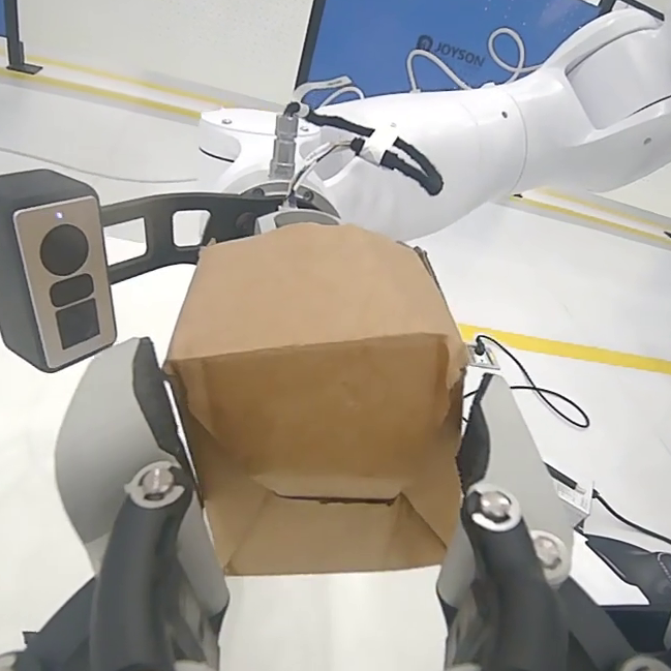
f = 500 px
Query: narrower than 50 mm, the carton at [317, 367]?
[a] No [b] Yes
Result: [a] No
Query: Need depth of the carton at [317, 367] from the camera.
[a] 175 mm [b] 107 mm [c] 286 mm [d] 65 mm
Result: [b] 107 mm
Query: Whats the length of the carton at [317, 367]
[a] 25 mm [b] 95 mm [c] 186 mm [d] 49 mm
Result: [b] 95 mm
